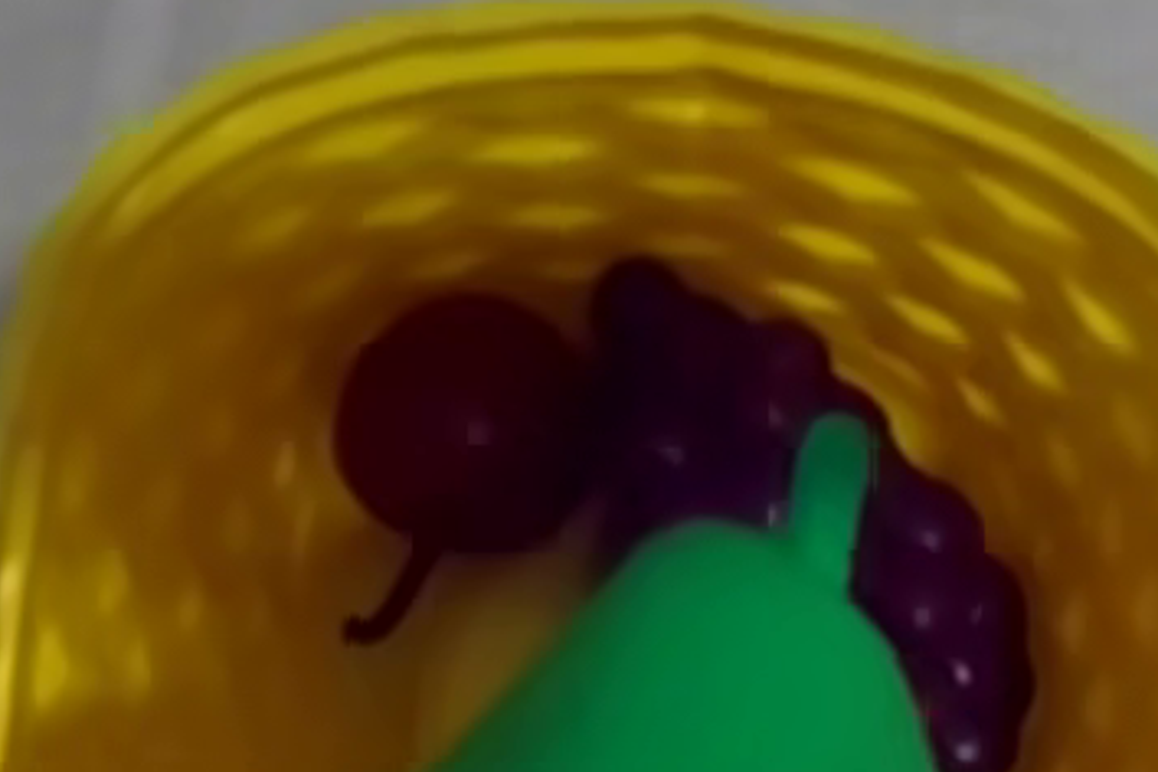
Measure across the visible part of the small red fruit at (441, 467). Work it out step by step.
True size: about 4.7 cm
Edges: (341, 467), (580, 467)
Size in the image = 580 - 341 = 239 px
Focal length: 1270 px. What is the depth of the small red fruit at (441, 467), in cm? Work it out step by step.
Depth = focal length * true size / size in the image = 1270 * 4.7 / 239 = 25.0 cm
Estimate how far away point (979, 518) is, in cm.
24.2
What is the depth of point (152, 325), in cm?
20.2
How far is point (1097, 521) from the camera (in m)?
0.214
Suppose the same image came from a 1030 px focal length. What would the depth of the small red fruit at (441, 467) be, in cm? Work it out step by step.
Depth = focal length * true size / size in the image = 1030 * 4.7 / 239 = 20.3 cm
